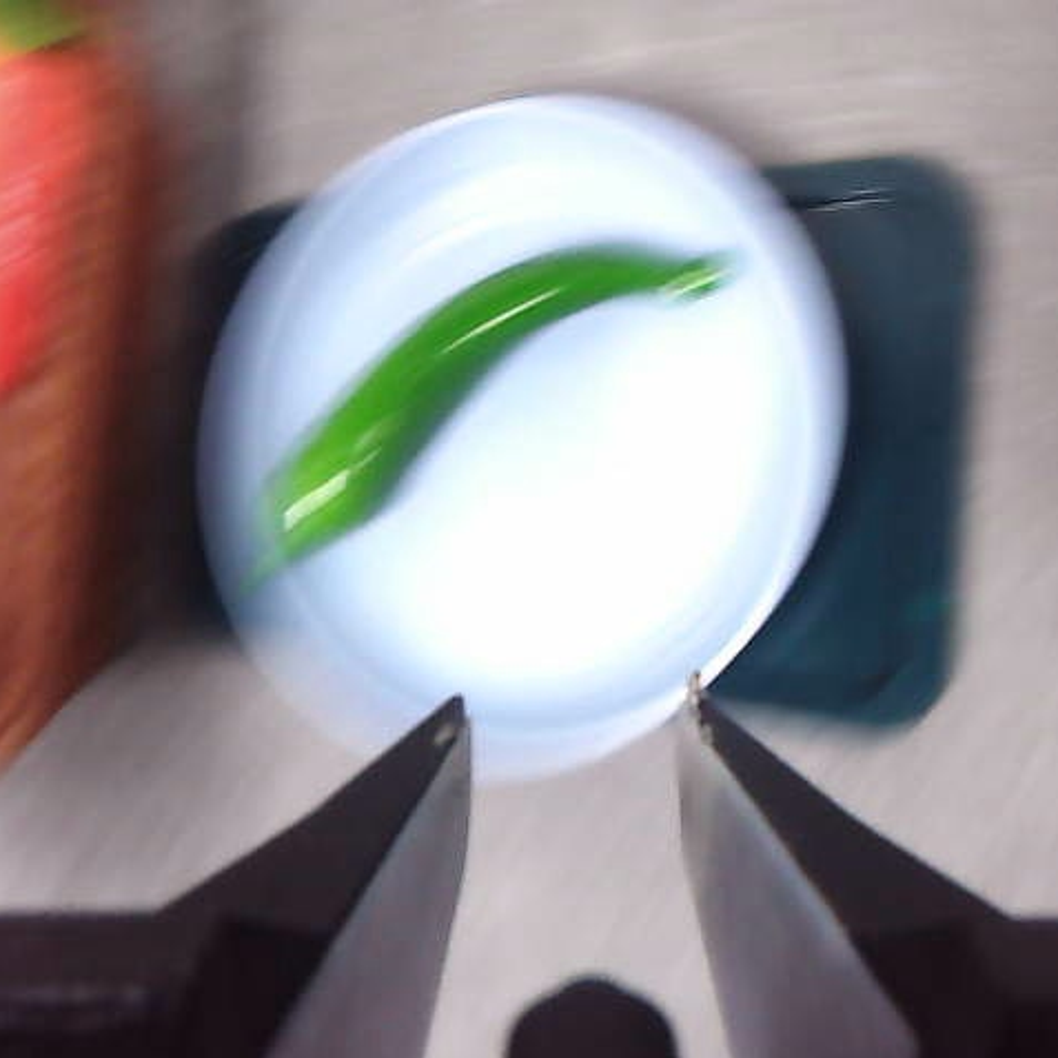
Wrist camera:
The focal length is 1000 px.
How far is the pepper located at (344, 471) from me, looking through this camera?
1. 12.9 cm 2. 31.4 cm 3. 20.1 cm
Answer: 2
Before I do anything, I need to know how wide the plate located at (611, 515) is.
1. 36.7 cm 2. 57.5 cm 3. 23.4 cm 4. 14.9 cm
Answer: 3
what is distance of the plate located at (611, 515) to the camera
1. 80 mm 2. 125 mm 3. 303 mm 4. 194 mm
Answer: 3
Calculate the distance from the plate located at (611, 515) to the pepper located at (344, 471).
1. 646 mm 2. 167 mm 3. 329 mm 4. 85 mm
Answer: 4
